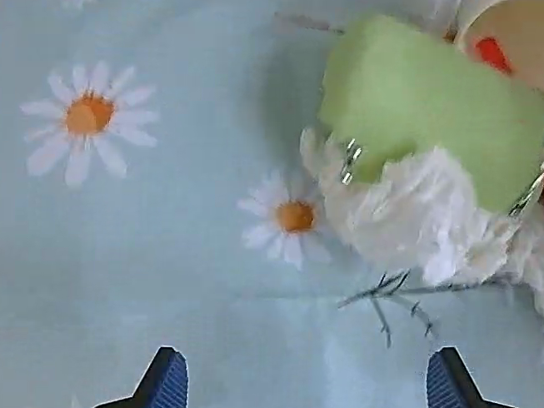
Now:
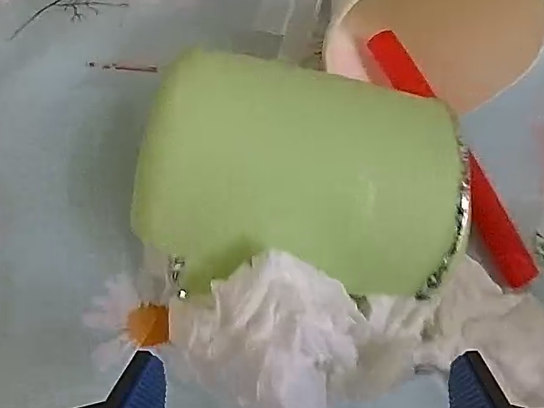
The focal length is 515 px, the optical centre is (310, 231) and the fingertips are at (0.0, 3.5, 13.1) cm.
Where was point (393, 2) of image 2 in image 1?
[505, 14]
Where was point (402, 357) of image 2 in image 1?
[493, 259]
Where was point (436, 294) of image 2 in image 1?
[520, 217]
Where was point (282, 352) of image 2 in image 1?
[443, 207]
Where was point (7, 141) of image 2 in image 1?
[177, 62]
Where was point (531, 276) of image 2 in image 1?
out of view
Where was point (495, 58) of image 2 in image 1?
out of view
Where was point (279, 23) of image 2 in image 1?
[430, 13]
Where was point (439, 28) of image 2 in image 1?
[533, 41]
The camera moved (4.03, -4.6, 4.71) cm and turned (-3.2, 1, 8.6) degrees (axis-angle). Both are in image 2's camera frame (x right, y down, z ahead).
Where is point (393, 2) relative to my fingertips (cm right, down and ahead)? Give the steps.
Match in image 1: (505, 14)
Lens distortion: too large to triangulate
Depth ≈ 13.9 cm
Right of the camera ≈ 2.4 cm
Down from the camera ≈ -6.7 cm
From the fingertips = (right, down, depth) - fingertips = (2.4, -6.7, 13.9) - (0.0, 3.5, 13.1) = (2.4, -10.2, 0.8) cm
Between the fingers? no
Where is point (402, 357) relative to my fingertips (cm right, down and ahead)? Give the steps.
Match in image 1: (493, 259)
Lens distortion: small
With the camera's turn undone = (493, 259) rotated by (3.2, -1, -8.6) degrees = (483, 203)
Parallax in y = 203 - 357 = -154 px
Pixels from centre = 203 - 231 = -28 px
Depth = (focal length × move down - pixels from centre × move ahead) / parallax = (515 × (-4.6) - (-28) × 4.71) / (-154) = (-2369 - (-131.88)) / (-154) = -2237.12 / (-154) = 14.5 cm
Right of the camera ≈ 2.7 cm
Down from the camera ≈ 3.7 cm
From the fingertips = (right, down, depth) - fingertips = (2.7, 3.7, 14.5) - (0.0, 3.5, 13.1) = (2.7, 0.2, 1.4) cm
Between the fingers? maybe
